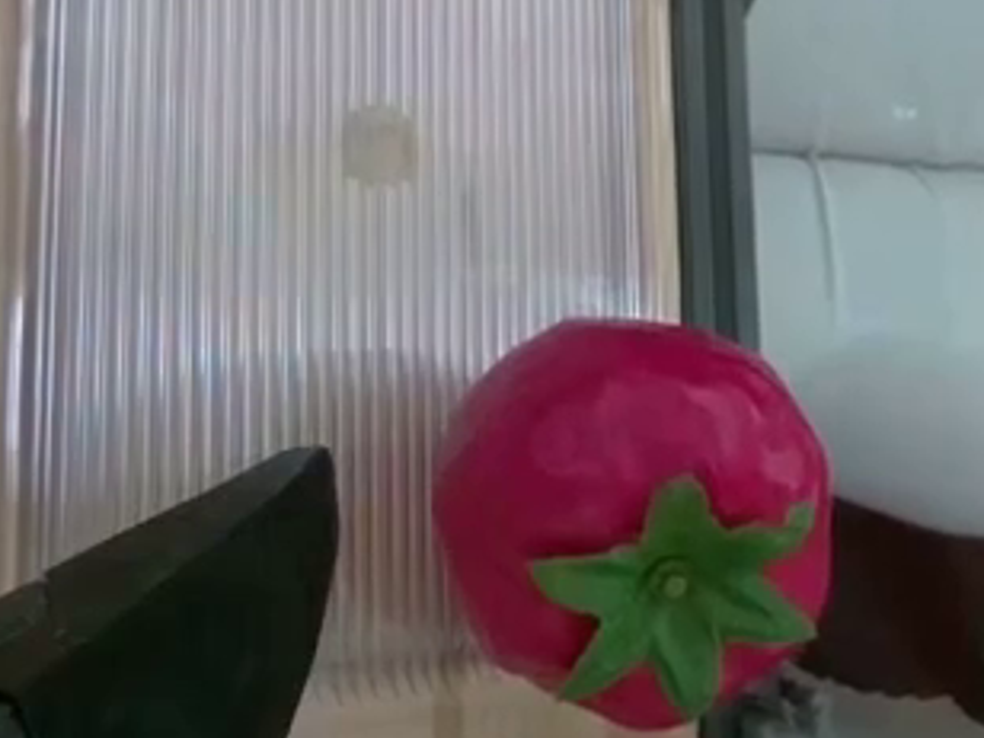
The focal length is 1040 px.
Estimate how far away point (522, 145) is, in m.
0.21
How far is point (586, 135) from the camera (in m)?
0.22
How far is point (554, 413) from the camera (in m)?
0.14
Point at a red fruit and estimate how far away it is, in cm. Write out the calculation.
Position in the image: (630, 480)
Edges: (632, 324), (632, 726)
Apparent size = 726 - 324 = 402 px
Physical size ≈ 5.8 cm
Depth = focal length * physical size / apparent size = 1040 * 5.8 / 402 = 15.0 cm
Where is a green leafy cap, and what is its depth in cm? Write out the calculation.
Position in the image: (682, 595)
Edges: (551, 597), (784, 597)
Apparent size = 784 - 551 = 233 px
Physical size ≈ 3.4 cm
Depth = focal length * physical size / apparent size = 1040 * 3.4 / 233 = 15.2 cm
